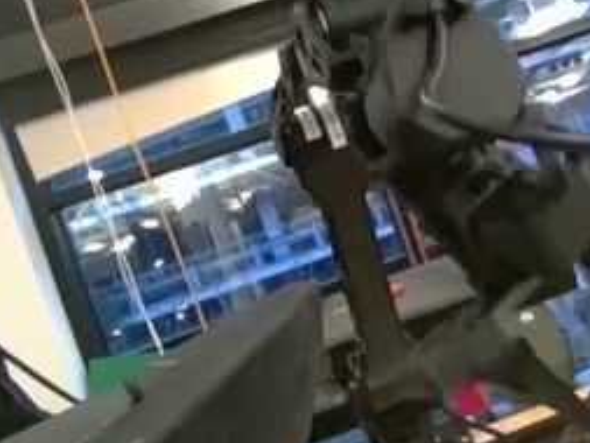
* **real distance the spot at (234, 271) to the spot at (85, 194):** 2.5 ft
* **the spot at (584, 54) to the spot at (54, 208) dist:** 8.5 ft
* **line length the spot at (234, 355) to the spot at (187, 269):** 12.0 ft
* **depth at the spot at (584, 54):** 11.4 ft
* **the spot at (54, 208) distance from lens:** 12.5 ft
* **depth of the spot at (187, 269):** 12.2 ft
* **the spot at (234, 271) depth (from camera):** 12.1 ft
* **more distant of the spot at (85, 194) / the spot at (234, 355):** the spot at (85, 194)
